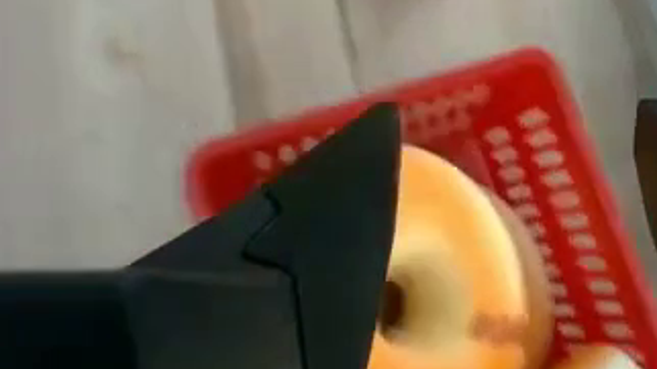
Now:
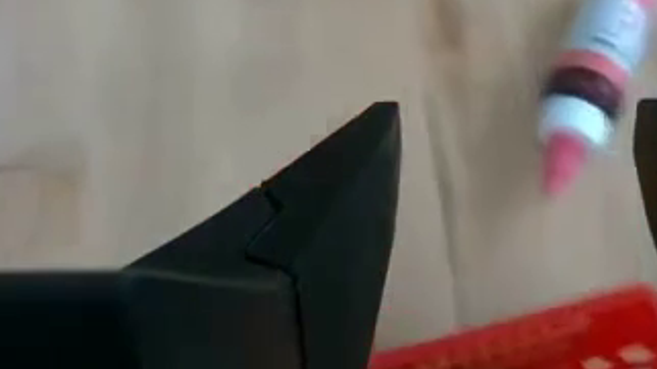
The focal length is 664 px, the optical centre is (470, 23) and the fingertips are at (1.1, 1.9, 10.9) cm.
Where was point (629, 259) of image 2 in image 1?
[526, 33]
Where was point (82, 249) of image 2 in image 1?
out of view
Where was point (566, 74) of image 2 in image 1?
out of view
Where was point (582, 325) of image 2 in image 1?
[480, 93]
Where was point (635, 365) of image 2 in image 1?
[532, 129]
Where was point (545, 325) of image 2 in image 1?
[442, 92]
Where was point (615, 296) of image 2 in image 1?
[510, 60]
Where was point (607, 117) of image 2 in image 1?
out of view
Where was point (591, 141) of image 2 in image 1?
out of view
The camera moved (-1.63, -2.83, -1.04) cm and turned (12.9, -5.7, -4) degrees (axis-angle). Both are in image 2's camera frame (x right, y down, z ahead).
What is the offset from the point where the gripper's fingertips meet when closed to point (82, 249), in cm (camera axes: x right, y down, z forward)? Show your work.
Match in image 1: out of view, so can't triangulate
Estimated depth ~ 22.8 cm
Right of the camera ~ -13.5 cm
Down from the camera ~ 7.9 cm
From the fingertips = (right, down, depth) - fingertips = (-13.5, 7.9, 22.8) - (1.1, 1.9, 10.9) = (-14.6, 6.0, 11.9) cm
If I closed now, would that point be between the fingertips? no
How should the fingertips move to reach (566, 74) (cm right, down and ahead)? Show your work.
Match in image 1: out of view, so can't triangulate
Estimated depth ~ 28.4 cm
Right of the camera = (x - centre x) * depth / focal length = (566 - 470) * 28.4 / 664 = 4.1 cm
Down from the camera = (y - centre y) * depth / focal length = (74 - 23) * 28.4 / 664 = 2.2 cm
From the fingertips = (right, down, depth) - fingertips = (4.1, 2.2, 28.4) - (1.1, 1.9, 10.9) = (3.0, 0.3, 17.5) cm
If I closed now, would that point be between the fingertips? no
